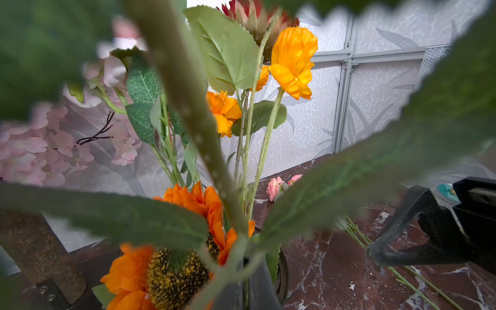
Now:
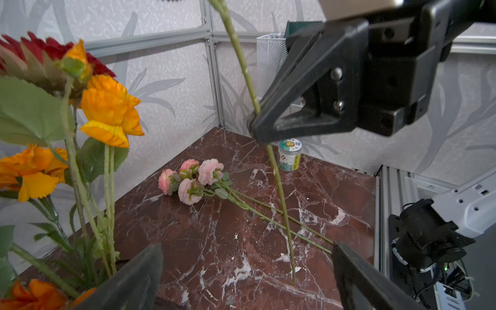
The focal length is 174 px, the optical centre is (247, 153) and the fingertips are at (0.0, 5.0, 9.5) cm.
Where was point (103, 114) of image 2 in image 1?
[291, 54]
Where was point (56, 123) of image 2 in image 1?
[248, 71]
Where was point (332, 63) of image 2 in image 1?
out of view
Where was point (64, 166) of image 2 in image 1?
[237, 117]
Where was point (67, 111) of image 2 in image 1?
[261, 57]
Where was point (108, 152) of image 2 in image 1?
[275, 107]
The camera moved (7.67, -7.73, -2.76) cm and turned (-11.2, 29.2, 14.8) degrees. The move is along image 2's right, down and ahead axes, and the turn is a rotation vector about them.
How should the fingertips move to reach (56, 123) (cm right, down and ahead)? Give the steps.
In image 1: (248, 71)
Lens distortion: small
Corrected for the turn = (248, 71) rotated by (11.2, -29.2, -14.8) degrees = (108, 19)
Shift in y = 19 - 123 = -104 px
Pixels from centre = 19 - 153 = -134 px
Depth = (focal length · move down - pixels from centre · move ahead) / shift = (174 · (-7.73) - (-134) · (-2.76)) / (-104) = (-1345.02 - 369.84) / (-104) = -1714.86 / (-104) = 16.5 cm
Right of the camera = (x - centre x) · depth / focal length = (56 - 247) · 16.5 / 174 = -18.1 cm
Down from the camera = (y - centre y) · depth / focal length = (123 - 153) · 16.5 / 174 = -2.8 cm
Offset = (right, down, depth) - fingertips = (-18.1, -2.8, 16.5) - (0.0, 5.0, 9.5) = (-18.1, -7.8, 7.0) cm
Would the fingertips close on that exact spot? no
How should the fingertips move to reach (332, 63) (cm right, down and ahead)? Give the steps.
In image 1: out of view, so can't triangulate
Depth ≈ 10.6 cm
Right of the camera ≈ 5.2 cm
Down from the camera ≈ -5.2 cm
Offset = (right, down, depth) - fingertips = (5.2, -5.2, 10.6) - (0.0, 5.0, 9.5) = (5.2, -10.2, 1.1) cm
Would the fingertips close on that exact spot? no
